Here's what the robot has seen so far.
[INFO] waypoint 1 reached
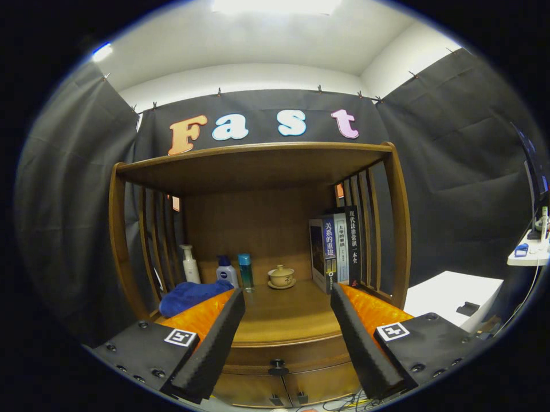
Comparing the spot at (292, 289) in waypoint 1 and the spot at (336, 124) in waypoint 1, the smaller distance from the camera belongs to the spot at (292, 289) in waypoint 1.
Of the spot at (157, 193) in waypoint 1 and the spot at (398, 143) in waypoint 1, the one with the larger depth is the spot at (398, 143) in waypoint 1.
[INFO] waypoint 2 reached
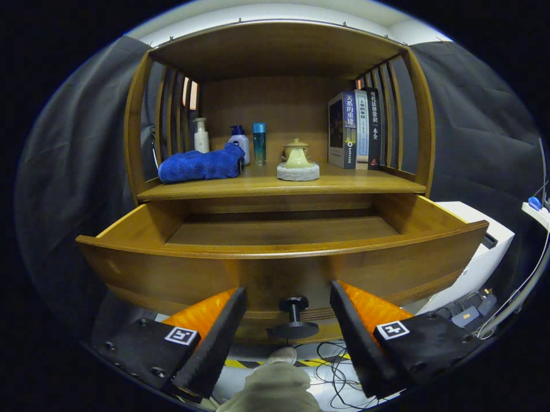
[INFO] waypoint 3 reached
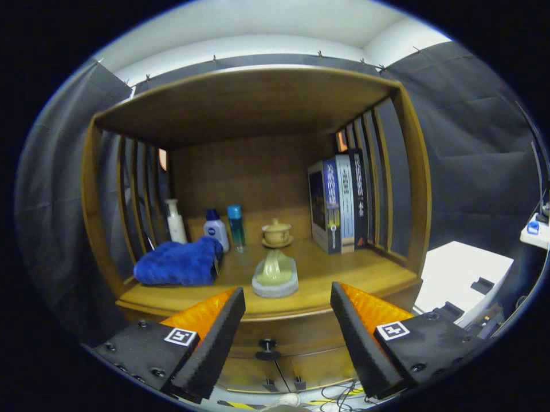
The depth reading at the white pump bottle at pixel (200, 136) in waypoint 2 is 48.0 cm.
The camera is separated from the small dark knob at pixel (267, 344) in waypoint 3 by 20.5 cm.
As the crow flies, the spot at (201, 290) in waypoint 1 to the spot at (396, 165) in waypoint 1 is 55.1 cm.
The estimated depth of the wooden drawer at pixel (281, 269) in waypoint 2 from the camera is 12.9 cm.
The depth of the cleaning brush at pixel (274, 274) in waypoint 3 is 26.5 cm.
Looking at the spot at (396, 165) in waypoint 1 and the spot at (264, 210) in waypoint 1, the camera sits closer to the spot at (396, 165) in waypoint 1.
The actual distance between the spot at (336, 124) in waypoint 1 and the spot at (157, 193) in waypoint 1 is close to 118.5 cm.
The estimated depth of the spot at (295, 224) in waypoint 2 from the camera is 40.5 cm.
